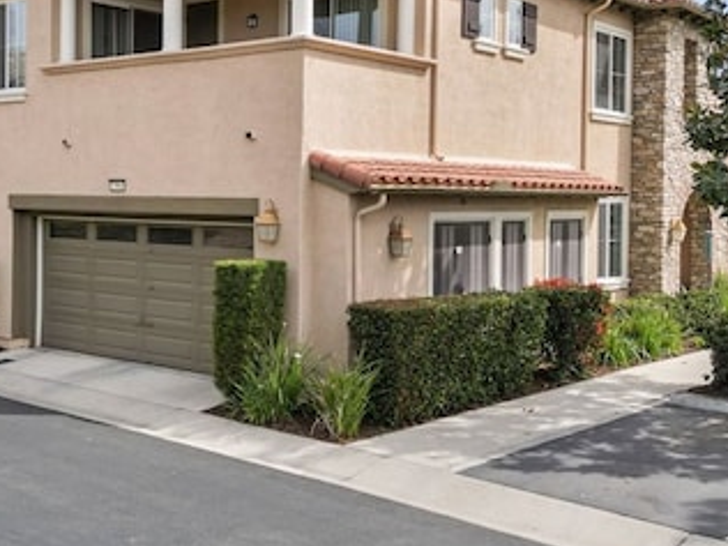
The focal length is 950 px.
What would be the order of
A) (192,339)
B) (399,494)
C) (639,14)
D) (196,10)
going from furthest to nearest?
(639,14), (196,10), (192,339), (399,494)

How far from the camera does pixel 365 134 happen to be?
1220 centimetres

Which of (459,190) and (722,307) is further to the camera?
(722,307)

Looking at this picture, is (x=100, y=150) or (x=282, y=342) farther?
(x=100, y=150)

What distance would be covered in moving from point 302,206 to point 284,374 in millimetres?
2023

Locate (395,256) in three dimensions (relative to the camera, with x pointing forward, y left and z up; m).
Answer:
(12.02, -0.38, 0.21)

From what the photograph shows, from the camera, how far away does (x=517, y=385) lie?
1267 centimetres

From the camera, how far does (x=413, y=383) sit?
10.8 metres

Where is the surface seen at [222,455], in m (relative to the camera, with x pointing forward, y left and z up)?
(9.58, 1.43, -1.82)

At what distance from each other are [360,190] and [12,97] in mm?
6790

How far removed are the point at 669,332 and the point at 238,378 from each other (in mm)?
8199

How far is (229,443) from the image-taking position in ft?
32.7

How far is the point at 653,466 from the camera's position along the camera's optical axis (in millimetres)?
9668

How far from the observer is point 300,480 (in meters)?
8.88

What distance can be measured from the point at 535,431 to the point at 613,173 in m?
8.90

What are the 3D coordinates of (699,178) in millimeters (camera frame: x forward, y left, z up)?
(12398, -4201, 1213)

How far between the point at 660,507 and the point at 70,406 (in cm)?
664

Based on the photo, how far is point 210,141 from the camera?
39.7ft

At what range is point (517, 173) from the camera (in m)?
14.4

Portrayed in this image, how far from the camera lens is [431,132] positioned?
13.3 m

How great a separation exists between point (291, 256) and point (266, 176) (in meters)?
1.07

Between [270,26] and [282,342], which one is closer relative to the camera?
[282,342]

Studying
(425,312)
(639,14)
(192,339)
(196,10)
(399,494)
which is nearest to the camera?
(399,494)
